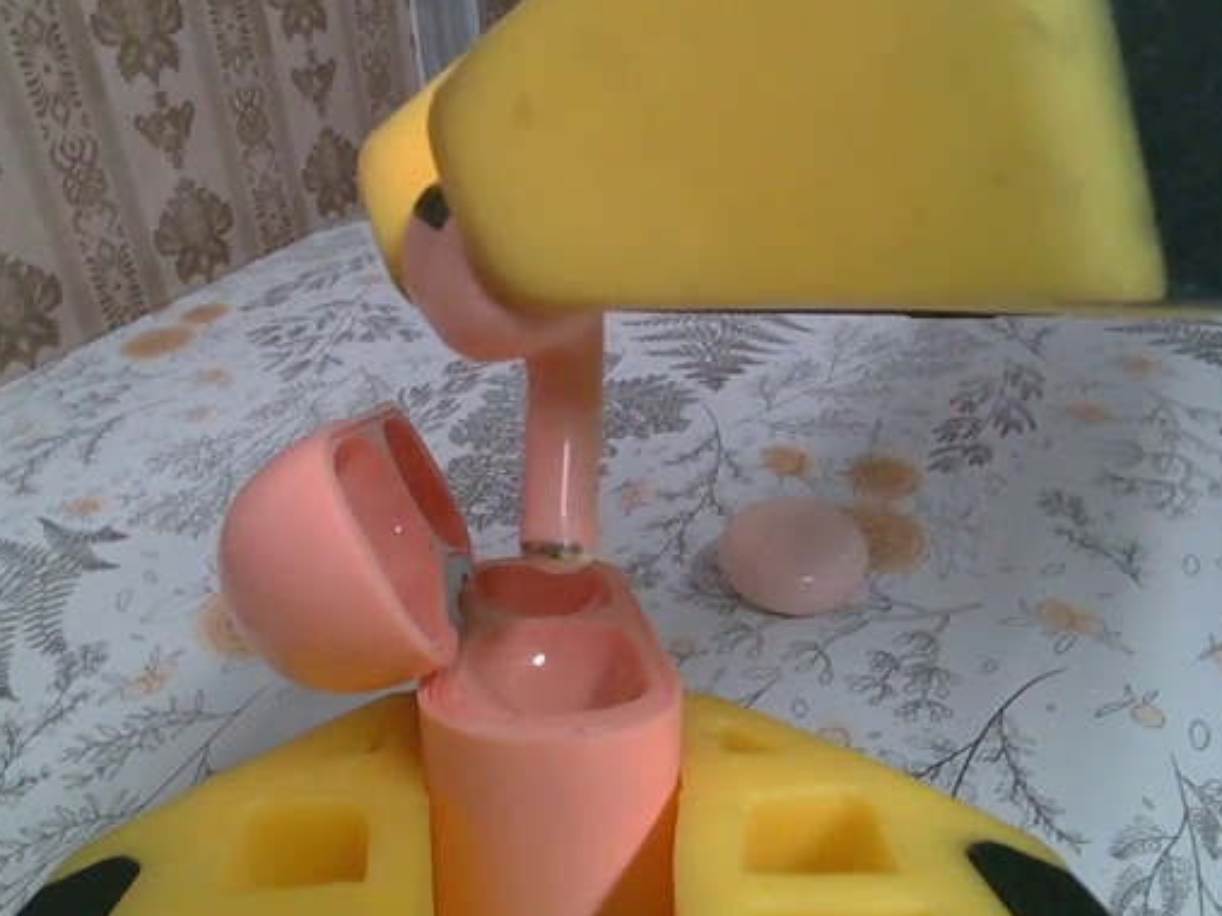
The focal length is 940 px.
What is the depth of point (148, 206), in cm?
61.7
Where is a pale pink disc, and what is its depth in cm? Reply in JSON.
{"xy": [791, 555], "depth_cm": 31.1}
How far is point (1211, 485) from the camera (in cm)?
35.3
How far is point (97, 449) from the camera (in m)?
0.444
